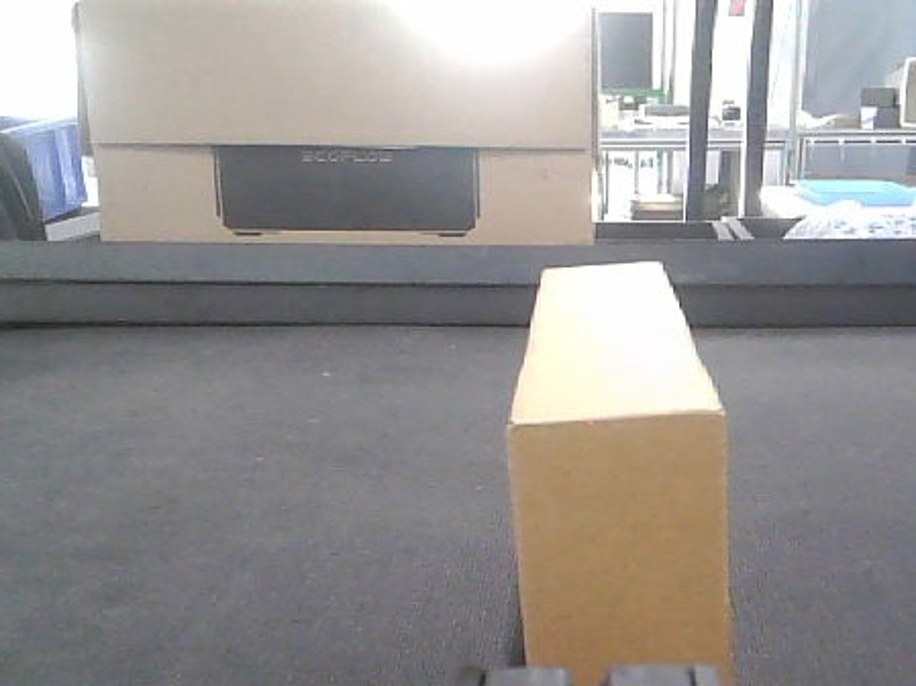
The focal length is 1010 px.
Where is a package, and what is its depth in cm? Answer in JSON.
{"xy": [617, 480], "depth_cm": 24.9}
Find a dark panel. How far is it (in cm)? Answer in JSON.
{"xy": [349, 190], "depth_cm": 96.2}
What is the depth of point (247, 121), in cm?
94.3
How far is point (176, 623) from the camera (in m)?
0.455
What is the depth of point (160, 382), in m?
0.807
